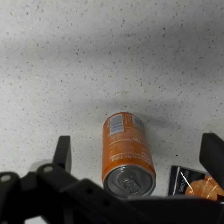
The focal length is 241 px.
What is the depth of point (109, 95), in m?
0.310
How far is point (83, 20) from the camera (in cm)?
26.4
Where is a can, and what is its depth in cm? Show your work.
Position in the image: (127, 142)
Endpoints: (102, 154), (150, 154)
Apparent size = 150 - 102 = 48 px
Real size ~ 5.2 cm
Distance = focal length * real size / apparent size = 241 * 5.2 / 48 = 26.1 cm
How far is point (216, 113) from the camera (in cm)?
31.8
